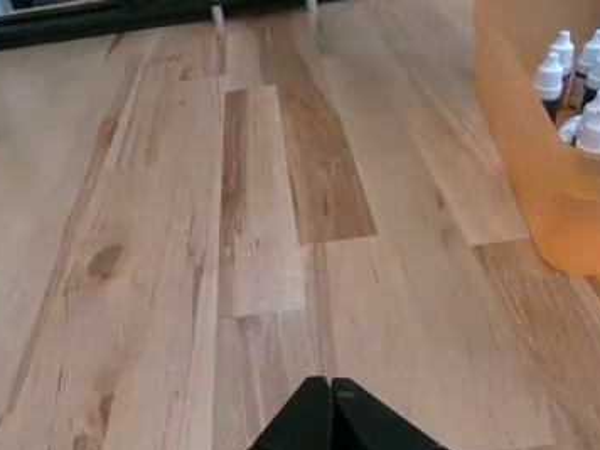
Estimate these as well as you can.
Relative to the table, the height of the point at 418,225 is 0.0 centimeters.
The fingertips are 9.4 centimeters off the table.
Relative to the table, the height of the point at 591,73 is 3.6 centimeters.
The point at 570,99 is 1.8 centimeters above the table.
